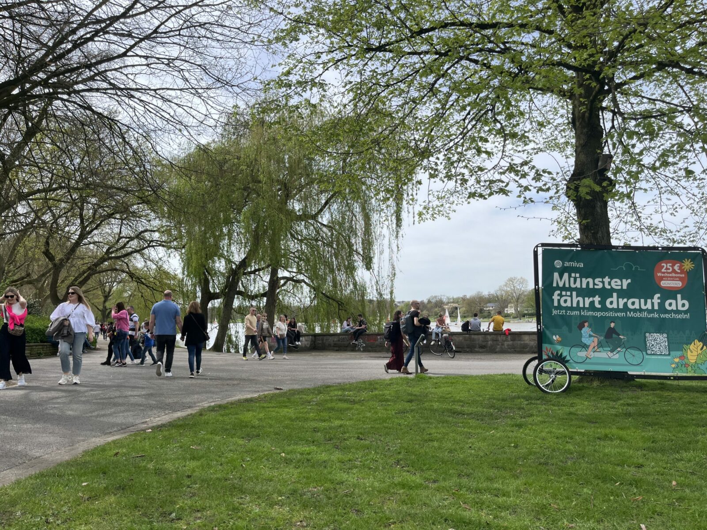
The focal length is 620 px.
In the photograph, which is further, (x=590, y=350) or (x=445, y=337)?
(x=445, y=337)

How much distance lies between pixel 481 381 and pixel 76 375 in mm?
7735

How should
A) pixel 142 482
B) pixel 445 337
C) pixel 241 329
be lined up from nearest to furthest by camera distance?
pixel 142 482
pixel 445 337
pixel 241 329

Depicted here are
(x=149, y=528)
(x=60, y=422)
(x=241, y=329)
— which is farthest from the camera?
(x=241, y=329)

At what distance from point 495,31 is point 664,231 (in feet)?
25.0

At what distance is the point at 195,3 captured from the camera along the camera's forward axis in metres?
8.84

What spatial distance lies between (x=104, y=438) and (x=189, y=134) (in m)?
5.15

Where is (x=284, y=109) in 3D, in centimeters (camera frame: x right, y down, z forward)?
(-157, -352, 1399)

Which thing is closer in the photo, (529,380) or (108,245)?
(529,380)

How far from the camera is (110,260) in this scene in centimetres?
2786

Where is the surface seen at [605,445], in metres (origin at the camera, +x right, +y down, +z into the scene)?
(2.55, 1.83, 6.25)

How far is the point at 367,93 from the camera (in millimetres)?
12773

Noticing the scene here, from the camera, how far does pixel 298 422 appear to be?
24.4ft

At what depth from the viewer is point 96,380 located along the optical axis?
12734mm

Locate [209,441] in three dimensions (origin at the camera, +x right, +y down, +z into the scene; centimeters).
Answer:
(-148, 182, 636)

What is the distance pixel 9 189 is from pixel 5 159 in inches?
215

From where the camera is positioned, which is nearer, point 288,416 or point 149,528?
point 149,528

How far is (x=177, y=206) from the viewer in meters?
13.3

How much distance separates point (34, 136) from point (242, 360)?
11.5 m

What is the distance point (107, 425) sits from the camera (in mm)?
7598

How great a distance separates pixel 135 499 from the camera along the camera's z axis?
449 centimetres

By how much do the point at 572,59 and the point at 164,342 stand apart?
1012cm

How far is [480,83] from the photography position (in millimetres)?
10820
